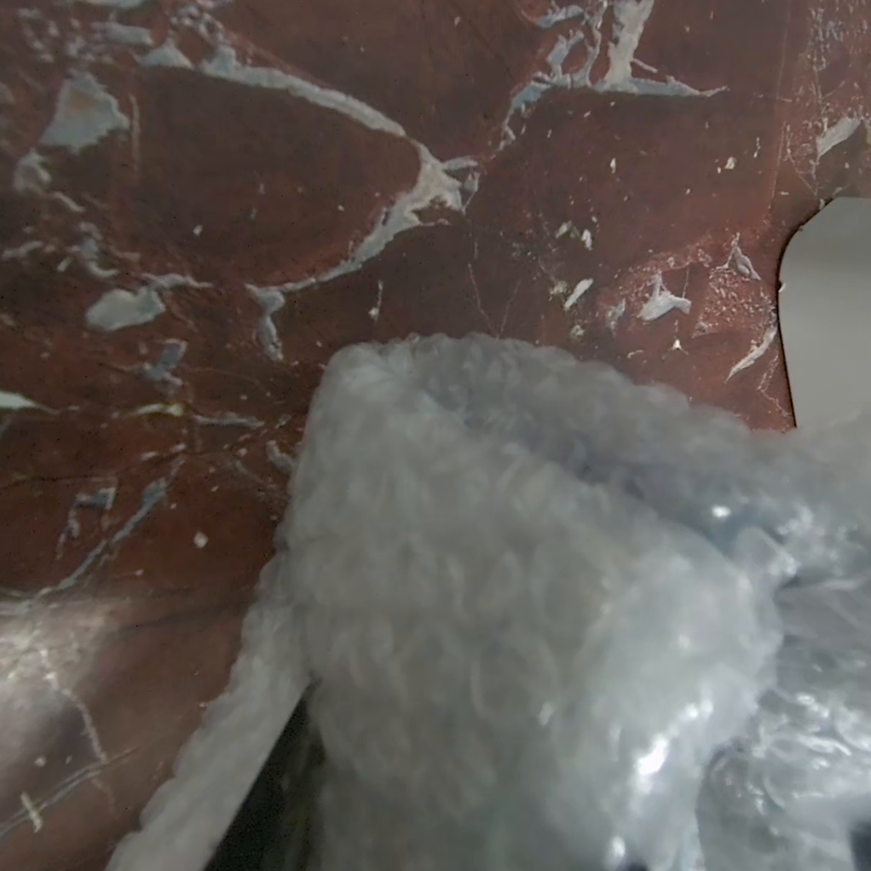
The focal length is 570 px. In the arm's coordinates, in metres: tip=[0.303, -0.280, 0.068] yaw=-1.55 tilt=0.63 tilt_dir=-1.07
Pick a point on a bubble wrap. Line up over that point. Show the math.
Bubble wrap: at (571, 735)
Going straight down, the gripper lands at: (304, 569)
Error right in the picture ≈ -0.002 m
Error up in the picture ≈ 0.020 m (measured in the arm's xy plane; from this camera angle, the point appears below the landing spot)
Picture right, in the arm's axes = (cos(yaw), sin(yaw)) = (cos(-1.55), sin(-1.55)) = (0.021, -1.000)
Picture up, in the arm's axes = (-sin(yaw), cos(yaw)) = (1.000, 0.021)
Move = error right * picture right + error up * picture up = -0.002 * (0.021, -1.000) + 0.020 * (1.000, 0.021) = (0.020, 0.002) m
Goal = tip + move = (0.303, -0.280) + (0.020, 0.002) = (0.323, -0.278) m
Distance to move = sqrt(0.020^2 + 0.002^2) = 0.02010 m
Lined up before moving (within 0.02 m)? 0.02010 >= 0.02, so no
